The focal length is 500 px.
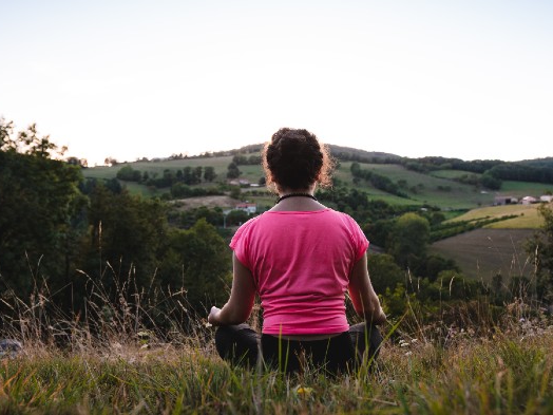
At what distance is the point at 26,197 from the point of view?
21.8 meters

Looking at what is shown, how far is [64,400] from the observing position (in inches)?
86.4

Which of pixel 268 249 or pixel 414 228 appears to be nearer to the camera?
pixel 268 249

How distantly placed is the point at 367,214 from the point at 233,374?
78.9 metres

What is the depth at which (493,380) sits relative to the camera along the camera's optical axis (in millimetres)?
1885

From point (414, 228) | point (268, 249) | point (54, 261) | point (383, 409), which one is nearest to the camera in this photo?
point (383, 409)

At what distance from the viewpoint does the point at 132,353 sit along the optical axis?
391 cm

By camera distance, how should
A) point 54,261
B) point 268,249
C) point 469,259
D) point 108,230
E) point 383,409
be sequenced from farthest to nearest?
point 469,259, point 108,230, point 54,261, point 268,249, point 383,409

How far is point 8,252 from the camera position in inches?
787

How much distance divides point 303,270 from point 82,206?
89.2 ft

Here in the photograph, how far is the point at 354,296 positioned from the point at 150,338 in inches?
91.5

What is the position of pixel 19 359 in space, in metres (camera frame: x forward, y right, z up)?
(3.68, -1.86, -1.10)

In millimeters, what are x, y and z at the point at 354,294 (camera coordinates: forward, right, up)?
(3130, 485, -540)

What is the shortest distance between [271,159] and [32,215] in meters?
21.4

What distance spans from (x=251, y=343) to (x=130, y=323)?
8.60ft

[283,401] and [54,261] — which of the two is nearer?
[283,401]

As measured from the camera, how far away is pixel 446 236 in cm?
7040

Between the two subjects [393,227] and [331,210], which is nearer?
[331,210]

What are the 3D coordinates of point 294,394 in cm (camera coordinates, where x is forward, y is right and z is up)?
(206, 8, -76)

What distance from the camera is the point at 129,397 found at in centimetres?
253

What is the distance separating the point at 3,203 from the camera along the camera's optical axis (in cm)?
2110

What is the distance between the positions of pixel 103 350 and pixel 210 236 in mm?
34254

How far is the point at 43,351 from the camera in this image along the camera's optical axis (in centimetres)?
408
